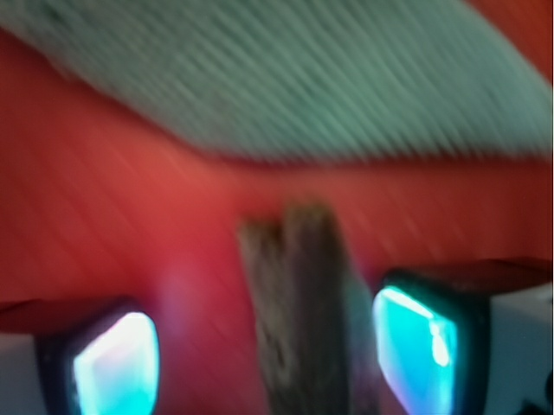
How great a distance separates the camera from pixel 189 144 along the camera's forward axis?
2.62 inches

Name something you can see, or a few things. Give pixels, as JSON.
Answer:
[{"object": "cloth", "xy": [286, 78]}, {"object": "wood chip", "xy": [299, 321]}]

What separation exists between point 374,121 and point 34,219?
8.4 cm

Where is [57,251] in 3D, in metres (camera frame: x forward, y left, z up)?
(0.068, 0.051, -0.010)

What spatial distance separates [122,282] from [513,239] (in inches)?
4.01

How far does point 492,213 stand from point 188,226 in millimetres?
77

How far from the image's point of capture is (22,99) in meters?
0.063

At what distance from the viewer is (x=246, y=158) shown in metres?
0.067

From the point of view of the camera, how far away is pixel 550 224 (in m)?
0.071

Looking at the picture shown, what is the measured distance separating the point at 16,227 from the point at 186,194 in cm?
4.4

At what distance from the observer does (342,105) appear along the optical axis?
0.060 meters

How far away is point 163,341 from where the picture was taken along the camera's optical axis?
0.071 meters

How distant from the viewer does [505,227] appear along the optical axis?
70 mm

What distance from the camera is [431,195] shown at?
6.9 centimetres

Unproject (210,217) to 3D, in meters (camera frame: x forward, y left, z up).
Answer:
(0.068, 0.013, -0.001)
